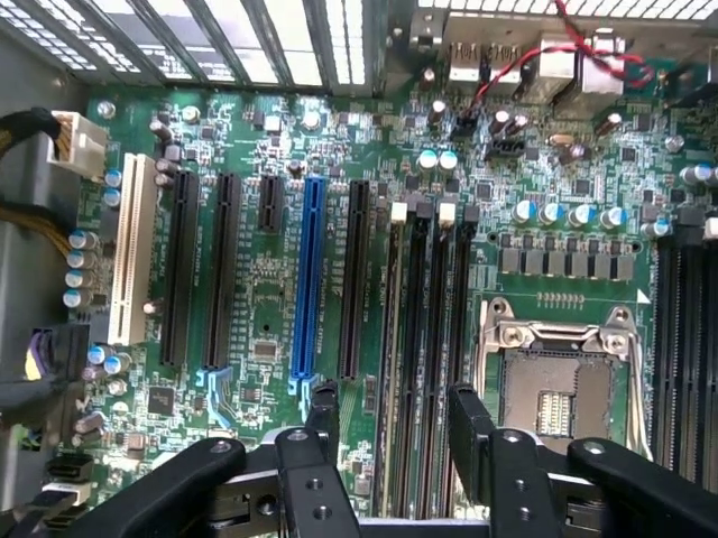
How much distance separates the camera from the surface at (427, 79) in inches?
7.8
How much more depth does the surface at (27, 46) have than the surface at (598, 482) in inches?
3.6
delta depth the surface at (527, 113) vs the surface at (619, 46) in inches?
1.1
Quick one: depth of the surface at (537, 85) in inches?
7.5
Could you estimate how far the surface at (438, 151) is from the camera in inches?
8.2
